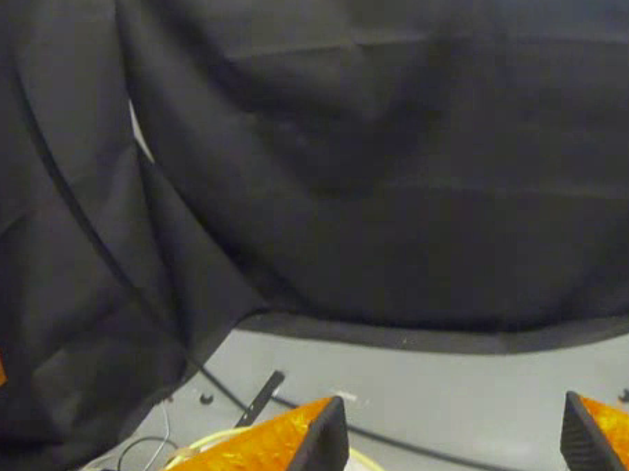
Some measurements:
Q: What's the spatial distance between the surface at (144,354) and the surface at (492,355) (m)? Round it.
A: roughly 1.15 m
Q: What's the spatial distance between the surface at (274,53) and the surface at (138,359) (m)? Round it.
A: roughly 1.16 m
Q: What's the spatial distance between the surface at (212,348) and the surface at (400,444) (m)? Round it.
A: roughly 0.74 m
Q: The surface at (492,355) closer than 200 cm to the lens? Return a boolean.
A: True
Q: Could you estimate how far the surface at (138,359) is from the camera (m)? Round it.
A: Depth: 1.39 m.
